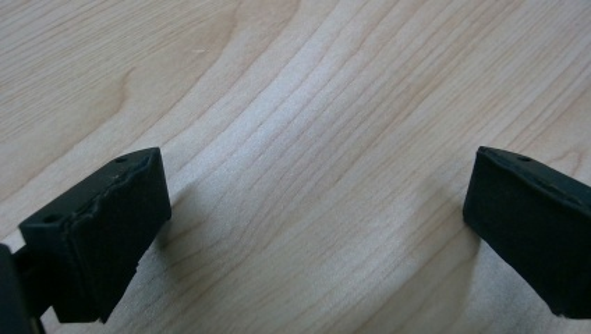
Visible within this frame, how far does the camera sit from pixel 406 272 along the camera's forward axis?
0.090 metres

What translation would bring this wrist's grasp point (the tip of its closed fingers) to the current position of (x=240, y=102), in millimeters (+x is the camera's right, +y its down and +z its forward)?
(-25, -19, 4)

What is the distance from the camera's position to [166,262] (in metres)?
0.091

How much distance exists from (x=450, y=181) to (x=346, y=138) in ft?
0.123

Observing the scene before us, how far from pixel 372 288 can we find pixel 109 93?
0.376 ft

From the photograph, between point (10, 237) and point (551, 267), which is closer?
point (551, 267)

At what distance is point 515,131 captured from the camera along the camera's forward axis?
10.8 cm

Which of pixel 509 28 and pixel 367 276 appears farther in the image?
pixel 509 28

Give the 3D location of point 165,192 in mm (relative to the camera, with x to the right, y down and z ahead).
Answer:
(-38, 7, 88)

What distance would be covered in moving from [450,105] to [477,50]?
0.030 meters

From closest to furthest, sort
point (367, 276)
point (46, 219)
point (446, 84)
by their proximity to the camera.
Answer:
point (46, 219), point (367, 276), point (446, 84)

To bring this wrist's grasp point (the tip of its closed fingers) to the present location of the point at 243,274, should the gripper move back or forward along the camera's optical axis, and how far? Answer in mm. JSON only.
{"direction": "back", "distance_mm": 18}

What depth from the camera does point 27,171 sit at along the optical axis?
101 millimetres

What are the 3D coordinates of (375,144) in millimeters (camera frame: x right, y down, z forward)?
(28, -8, 105)

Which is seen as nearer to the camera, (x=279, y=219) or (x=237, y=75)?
(x=279, y=219)

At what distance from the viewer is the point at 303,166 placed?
0.336 ft

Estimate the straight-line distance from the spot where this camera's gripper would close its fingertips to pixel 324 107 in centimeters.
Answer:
1.8

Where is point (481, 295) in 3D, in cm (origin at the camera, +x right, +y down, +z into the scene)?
(5.4, 3.7, 8.7)

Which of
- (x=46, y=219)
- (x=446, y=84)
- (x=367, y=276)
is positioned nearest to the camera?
(x=46, y=219)

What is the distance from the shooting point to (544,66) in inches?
4.66

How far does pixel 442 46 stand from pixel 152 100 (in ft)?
0.379

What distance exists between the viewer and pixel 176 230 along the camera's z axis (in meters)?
0.095

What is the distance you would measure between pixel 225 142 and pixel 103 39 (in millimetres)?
71

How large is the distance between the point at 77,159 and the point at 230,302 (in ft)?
0.236

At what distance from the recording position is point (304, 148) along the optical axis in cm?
10.5

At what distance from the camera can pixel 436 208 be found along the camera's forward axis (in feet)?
0.319

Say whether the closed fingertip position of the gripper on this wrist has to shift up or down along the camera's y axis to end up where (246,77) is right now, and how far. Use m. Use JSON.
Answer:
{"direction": "up", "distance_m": 0.030}
